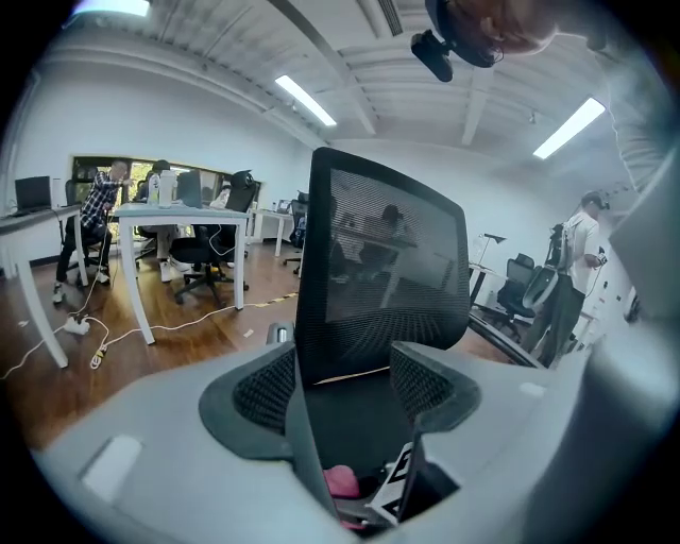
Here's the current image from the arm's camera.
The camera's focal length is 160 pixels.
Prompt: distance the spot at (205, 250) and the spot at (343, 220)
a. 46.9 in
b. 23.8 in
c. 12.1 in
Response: a

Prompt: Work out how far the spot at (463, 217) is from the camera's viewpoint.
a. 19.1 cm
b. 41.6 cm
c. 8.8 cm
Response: b

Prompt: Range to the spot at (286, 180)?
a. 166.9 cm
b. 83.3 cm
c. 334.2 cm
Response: c

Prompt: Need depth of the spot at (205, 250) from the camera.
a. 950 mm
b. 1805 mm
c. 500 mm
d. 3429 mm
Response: a

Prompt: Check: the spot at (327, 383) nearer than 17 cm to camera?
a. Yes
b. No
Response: b

